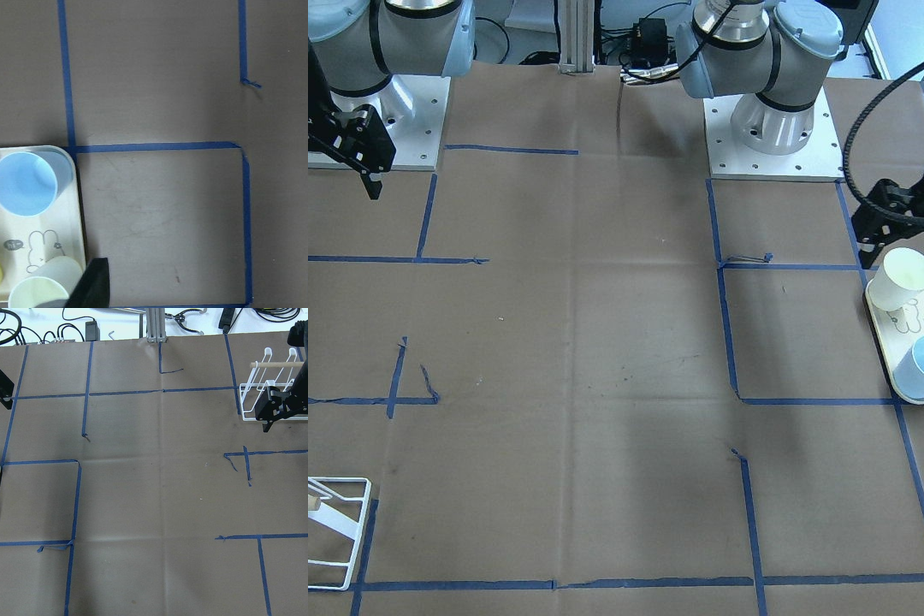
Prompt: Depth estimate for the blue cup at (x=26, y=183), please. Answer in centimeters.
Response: Looks like 43.8 centimetres.

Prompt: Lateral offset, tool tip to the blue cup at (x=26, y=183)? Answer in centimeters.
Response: That's 22.7 centimetres to the left.

